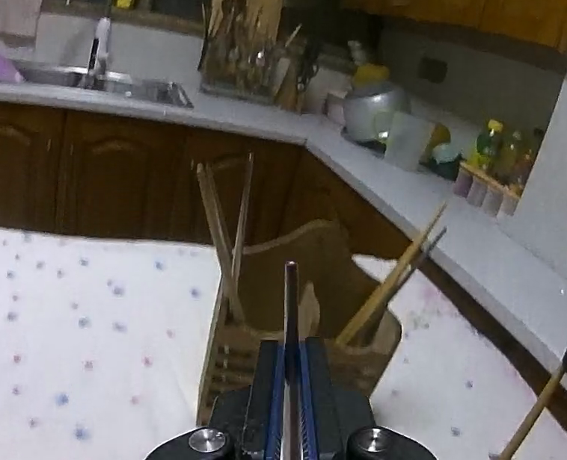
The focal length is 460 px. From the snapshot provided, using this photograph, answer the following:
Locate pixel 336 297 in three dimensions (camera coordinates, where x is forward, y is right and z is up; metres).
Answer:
(0.406, 0.047, -0.060)

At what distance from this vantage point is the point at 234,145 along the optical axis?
4.416 feet

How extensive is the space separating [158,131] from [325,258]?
39.05 inches

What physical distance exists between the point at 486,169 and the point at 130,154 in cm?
104.0

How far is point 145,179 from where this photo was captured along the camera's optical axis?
1302mm

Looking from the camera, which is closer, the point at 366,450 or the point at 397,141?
the point at 366,450

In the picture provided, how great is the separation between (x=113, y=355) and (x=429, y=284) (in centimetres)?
52.8

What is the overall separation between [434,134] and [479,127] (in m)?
0.17

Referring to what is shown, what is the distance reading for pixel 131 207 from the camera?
132.7 centimetres

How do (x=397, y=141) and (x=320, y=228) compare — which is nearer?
(x=320, y=228)

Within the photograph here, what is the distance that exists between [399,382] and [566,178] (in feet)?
2.28

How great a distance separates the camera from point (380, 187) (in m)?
1.09

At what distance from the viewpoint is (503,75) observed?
1366 mm

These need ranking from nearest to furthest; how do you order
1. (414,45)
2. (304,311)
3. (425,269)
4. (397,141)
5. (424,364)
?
(304,311) → (424,364) → (425,269) → (397,141) → (414,45)

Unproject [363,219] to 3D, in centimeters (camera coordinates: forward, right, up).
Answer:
(106.9, 18.5, 2.6)

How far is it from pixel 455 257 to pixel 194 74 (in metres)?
1.30

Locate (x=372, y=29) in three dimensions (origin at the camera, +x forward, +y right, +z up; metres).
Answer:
(2.016, 0.421, 0.951)

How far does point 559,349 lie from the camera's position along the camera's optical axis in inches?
22.37

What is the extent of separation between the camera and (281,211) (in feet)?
4.89

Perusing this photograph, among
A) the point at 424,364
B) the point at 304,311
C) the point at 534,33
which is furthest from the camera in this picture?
the point at 534,33

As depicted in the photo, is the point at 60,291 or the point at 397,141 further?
the point at 397,141

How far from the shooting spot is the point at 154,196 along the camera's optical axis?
1335mm

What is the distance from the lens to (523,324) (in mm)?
617
